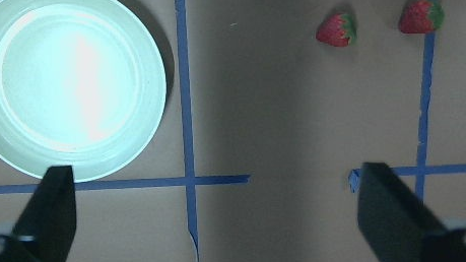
**Question:** Reading the photo left to right like a line of English text, do you come to the plate at (x=62, y=72) after or before the photo's centre?
(a) after
(b) before
**Answer:** b

**Question:** Which way should the gripper drift, left or right, to steer clear of the plate at (x=62, y=72)?
(a) left
(b) right
**Answer:** b

**Question:** The strawberry at (x=337, y=31) lands on which side, left or right, if the image is flipped side-to-side?
(a) right
(b) left
**Answer:** b

